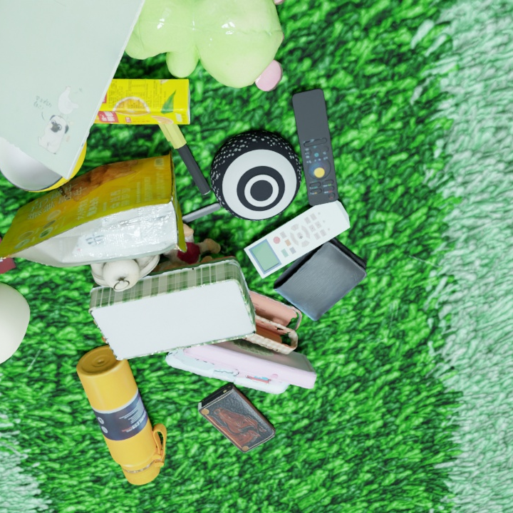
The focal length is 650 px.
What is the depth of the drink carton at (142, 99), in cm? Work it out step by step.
Edge pixels: (102, 102), (189, 101)
Real span parallel to the image plane ≈ 10.5 cm
Apparent span = √((189 − 102)² + (102 − 101)²) = 87 px
Depth = focal length × real span ÷ apparent span = 650 × 10.5 ÷ 87 = 78.4 cm
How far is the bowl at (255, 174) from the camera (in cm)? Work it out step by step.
Edge pixels: (210, 174), (301, 174)
Real span parallel to the image plane ≈ 11.8 cm
Apparent span = 301 − 210 = 91 px
Depth = focal length × real span ÷ apparent span = 650 × 11.8 ÷ 91 = 84.3 cm
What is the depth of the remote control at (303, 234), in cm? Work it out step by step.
Edge pixels: (252, 264), (344, 208)
Real span parallel to the image plane ≈ 14.9 cm
Apparent span = √((344 − 252)² + (264 − 208)²) = 108 px
Depth = focal length × real span ÷ apparent span = 650 × 14.9 ÷ 108 = 89.7 cm
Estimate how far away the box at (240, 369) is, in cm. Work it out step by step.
Edge pixels: (169, 353), (314, 386)
Real span parallel to the image plane ≈ 22.1 cm
Apparent span = √((314 − 169)² + (386 − 353)²) = 149 px
Depth = focal length × real span ÷ apparent span = 650 × 22.1 ÷ 149 = 96.4 cm
